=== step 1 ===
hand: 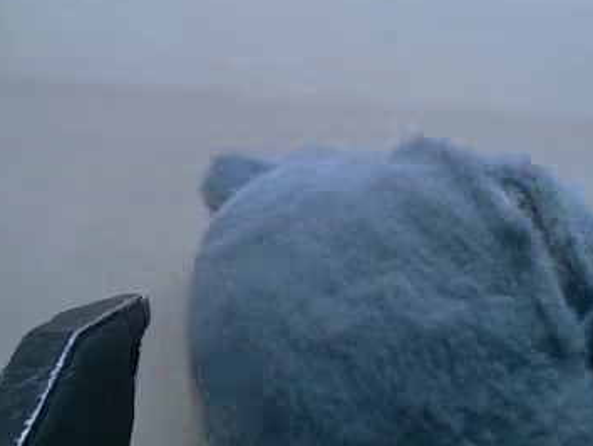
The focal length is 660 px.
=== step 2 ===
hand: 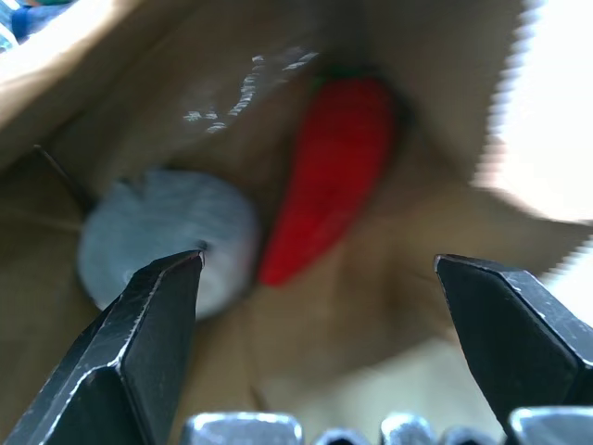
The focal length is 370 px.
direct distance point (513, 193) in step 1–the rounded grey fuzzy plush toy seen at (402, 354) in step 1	30 mm
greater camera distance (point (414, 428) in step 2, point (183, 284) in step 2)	point (183, 284) in step 2
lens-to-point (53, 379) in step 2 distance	56 mm
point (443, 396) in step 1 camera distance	78 mm
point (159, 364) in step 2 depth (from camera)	69 mm
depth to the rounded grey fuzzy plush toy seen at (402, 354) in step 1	79 mm
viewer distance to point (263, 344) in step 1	88 mm
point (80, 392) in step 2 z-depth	53 mm
